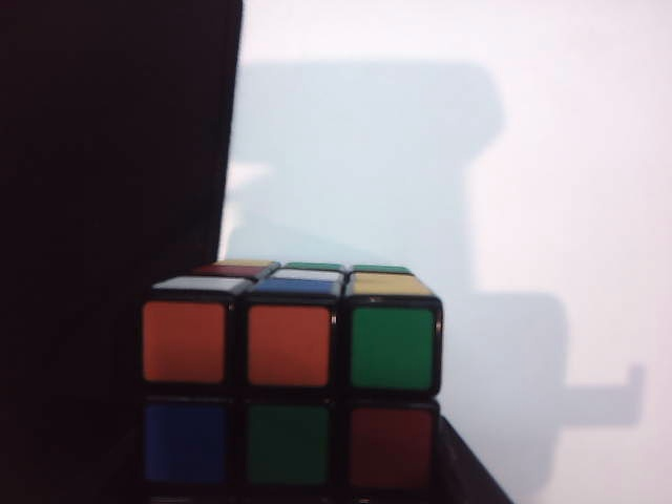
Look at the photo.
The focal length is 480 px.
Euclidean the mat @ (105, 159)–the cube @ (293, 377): 94 mm
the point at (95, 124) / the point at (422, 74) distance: 97 mm
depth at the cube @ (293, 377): 90 mm
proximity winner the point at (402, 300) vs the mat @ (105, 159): the point at (402, 300)
